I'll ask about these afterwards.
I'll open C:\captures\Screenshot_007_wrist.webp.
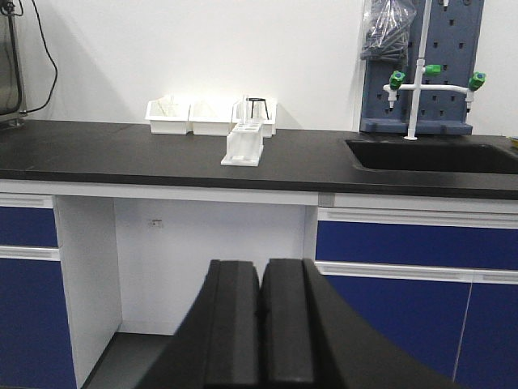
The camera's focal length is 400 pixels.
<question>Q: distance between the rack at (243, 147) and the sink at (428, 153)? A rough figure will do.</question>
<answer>about 72 centimeters</answer>
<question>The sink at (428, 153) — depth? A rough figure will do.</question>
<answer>about 141 centimeters</answer>
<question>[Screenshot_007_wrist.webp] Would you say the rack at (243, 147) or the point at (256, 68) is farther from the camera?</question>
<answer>the point at (256, 68)</answer>
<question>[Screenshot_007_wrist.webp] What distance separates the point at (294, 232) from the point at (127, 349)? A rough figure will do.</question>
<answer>about 73 centimeters</answer>
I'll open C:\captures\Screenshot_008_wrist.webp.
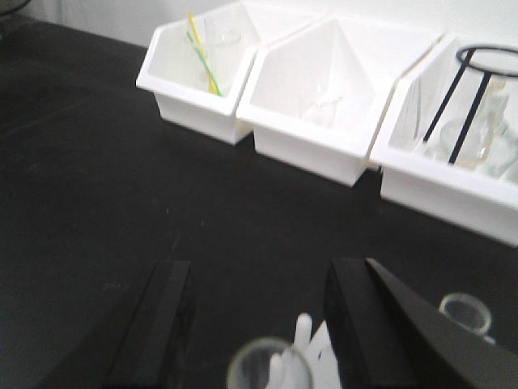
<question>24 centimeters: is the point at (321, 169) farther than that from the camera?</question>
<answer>yes</answer>
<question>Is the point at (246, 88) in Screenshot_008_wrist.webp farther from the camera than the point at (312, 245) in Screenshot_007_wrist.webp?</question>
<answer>no</answer>
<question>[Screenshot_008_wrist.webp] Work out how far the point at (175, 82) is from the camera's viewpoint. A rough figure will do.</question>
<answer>about 55 centimeters</answer>
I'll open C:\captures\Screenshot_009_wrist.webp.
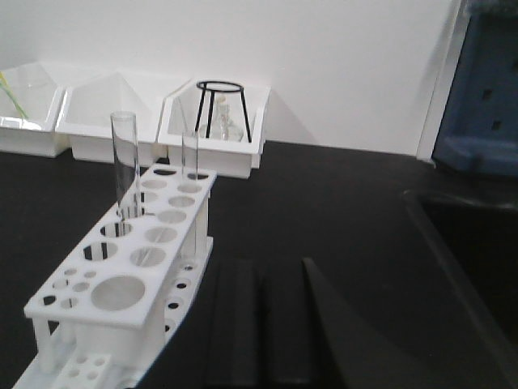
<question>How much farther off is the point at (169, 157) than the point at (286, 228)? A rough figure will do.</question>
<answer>about 13 centimeters</answer>
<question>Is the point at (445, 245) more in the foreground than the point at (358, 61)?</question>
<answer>yes</answer>
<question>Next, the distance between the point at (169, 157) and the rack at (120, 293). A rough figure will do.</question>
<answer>about 41 centimeters</answer>
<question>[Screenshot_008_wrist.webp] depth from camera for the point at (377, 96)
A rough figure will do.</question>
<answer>about 39 centimeters</answer>
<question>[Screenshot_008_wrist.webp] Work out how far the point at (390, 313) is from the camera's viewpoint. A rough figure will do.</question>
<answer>about 9 centimeters</answer>
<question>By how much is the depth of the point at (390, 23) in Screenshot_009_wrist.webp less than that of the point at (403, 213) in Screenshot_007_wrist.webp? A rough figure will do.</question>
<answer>23 centimeters</answer>
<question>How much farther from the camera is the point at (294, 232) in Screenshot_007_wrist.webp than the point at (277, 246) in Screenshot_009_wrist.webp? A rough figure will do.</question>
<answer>87 centimeters</answer>
